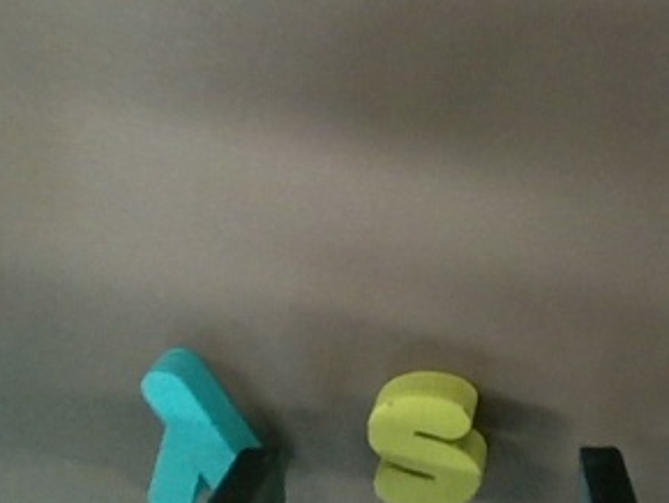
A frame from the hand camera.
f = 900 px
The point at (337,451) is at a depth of 17.4 centimeters.
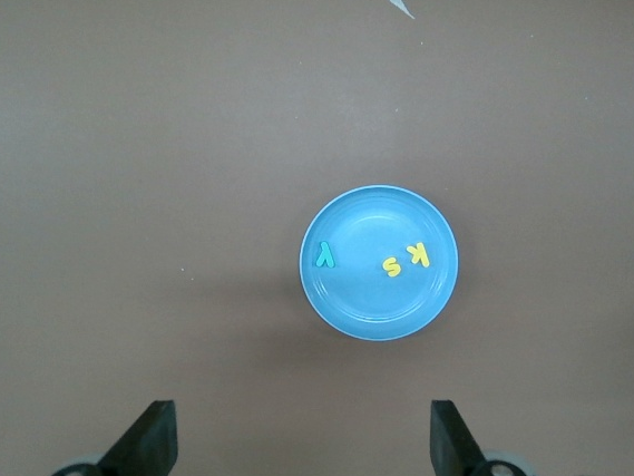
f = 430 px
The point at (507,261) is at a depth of 55.3 centimeters.
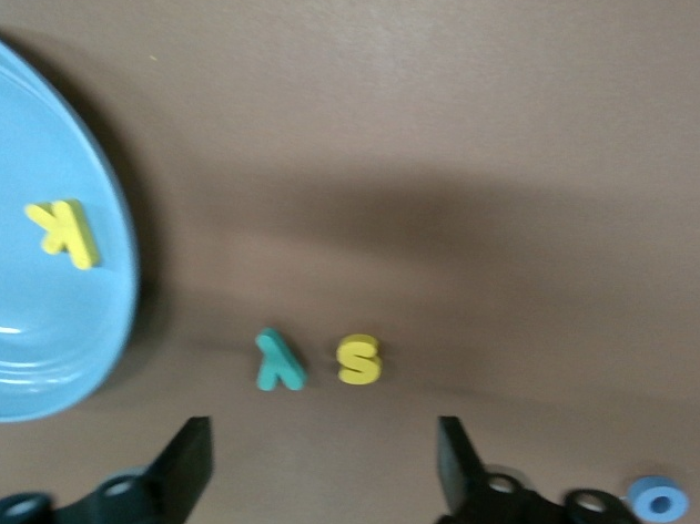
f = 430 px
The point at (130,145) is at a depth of 19.4 centimeters.
